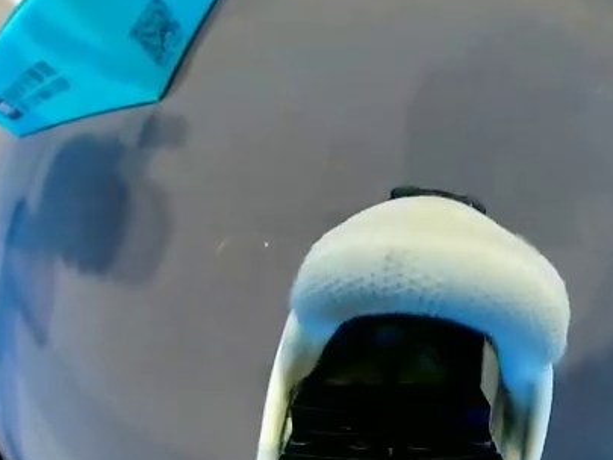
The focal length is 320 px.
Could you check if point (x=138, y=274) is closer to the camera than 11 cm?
no
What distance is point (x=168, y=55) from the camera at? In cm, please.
Looks like 20.5 cm.
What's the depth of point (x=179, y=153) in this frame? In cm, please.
I'd estimate 19.8 cm.
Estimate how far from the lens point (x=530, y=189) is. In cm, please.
13.5 cm.
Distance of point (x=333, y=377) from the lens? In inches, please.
Roughly 2.9 in from the viewpoint.
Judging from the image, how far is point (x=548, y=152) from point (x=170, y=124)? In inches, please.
~9.7 in
